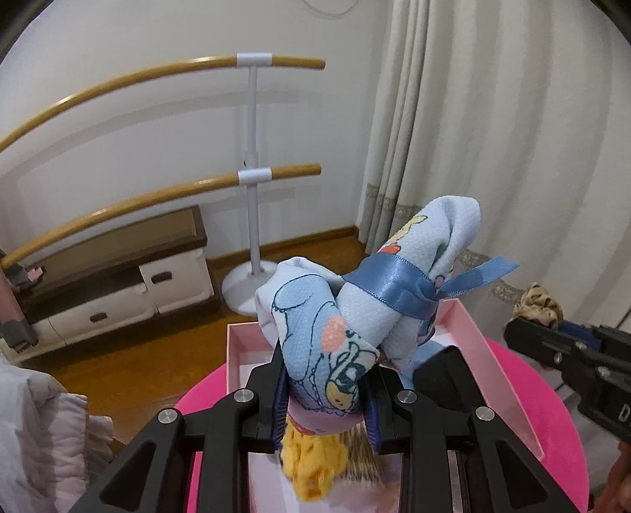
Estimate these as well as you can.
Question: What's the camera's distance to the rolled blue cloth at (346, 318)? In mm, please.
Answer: 88 millimetres.

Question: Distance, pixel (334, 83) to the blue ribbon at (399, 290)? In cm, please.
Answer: Best guess: 160 centimetres.

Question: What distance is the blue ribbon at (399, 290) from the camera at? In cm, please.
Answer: It's roughly 9 centimetres from the lens.

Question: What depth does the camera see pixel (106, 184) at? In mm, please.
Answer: Pixel (106, 184) sits about 972 millimetres away.

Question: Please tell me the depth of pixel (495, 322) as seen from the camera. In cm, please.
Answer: 94 centimetres or so.

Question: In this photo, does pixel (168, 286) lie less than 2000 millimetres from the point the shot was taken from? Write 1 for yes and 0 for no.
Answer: 1

